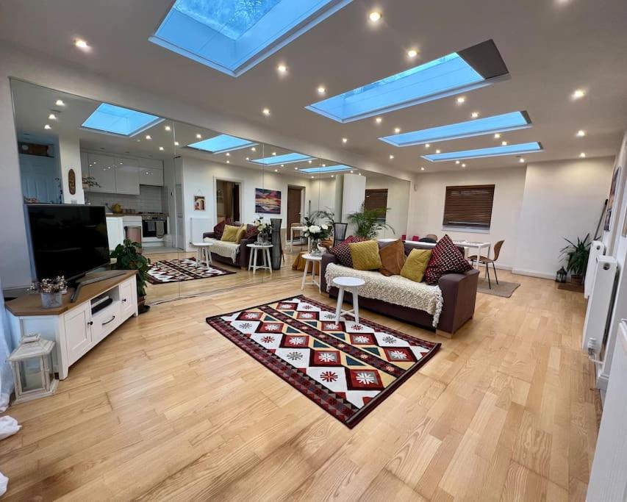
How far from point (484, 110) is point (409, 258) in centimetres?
221

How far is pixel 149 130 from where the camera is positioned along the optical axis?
3469 millimetres

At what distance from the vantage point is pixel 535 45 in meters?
2.17

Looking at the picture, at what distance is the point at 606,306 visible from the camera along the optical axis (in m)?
2.38

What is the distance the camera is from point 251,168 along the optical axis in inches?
185

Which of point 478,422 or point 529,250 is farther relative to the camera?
point 529,250

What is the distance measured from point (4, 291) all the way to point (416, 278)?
397 centimetres

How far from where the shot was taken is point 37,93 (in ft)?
8.44

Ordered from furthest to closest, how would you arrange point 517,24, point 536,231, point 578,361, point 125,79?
1. point 536,231
2. point 125,79
3. point 578,361
4. point 517,24

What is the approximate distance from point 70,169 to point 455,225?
27.9 ft

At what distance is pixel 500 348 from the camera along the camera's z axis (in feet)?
8.95

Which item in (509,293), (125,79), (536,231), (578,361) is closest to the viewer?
(578,361)

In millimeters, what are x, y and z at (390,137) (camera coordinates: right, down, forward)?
(1513, -2234, 5277)

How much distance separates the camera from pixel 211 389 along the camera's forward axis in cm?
195

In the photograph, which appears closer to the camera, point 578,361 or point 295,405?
point 295,405

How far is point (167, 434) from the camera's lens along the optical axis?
1.55 metres

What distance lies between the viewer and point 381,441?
155 cm

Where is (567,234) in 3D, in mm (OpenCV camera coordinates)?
(5574, -354, 5898)

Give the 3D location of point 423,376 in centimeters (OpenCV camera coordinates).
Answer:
(89, 102, 219)

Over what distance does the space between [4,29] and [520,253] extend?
8.81 metres

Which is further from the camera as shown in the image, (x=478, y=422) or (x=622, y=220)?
(x=622, y=220)

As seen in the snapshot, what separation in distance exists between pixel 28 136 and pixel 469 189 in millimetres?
8749

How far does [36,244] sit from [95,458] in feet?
5.31
